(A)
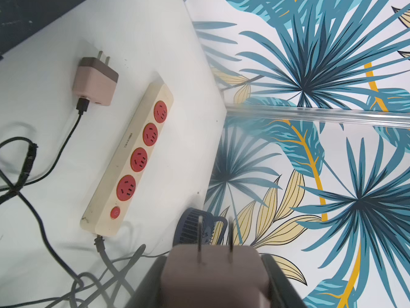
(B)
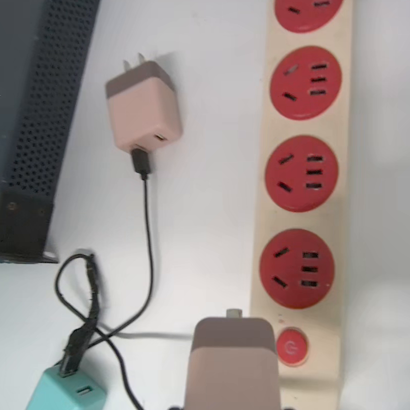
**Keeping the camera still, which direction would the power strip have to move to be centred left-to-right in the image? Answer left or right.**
Left

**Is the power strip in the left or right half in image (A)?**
Left

